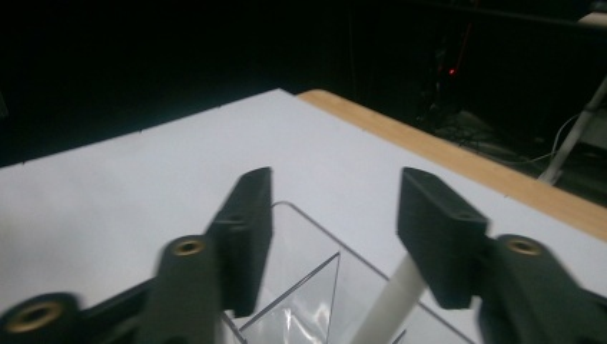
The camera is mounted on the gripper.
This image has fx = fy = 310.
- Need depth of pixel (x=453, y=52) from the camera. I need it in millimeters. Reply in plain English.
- Pixel (x=453, y=52) is at a depth of 1849 millimeters.
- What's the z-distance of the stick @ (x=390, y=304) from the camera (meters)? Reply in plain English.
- The stick @ (x=390, y=304) appears at a camera distance of 0.101 meters.
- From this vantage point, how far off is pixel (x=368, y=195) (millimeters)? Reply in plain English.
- Pixel (x=368, y=195) appears at a camera distance of 344 millimeters.
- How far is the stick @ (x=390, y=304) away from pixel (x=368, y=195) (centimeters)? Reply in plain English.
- Measured in 3D, the distance from the stick @ (x=390, y=304) to pixel (x=368, y=195) is 24.8 centimeters.
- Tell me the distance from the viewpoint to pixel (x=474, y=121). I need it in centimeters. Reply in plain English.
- Pixel (x=474, y=121) sits 201.3 centimeters from the camera.
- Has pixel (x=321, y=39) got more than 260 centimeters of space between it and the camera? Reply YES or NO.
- NO
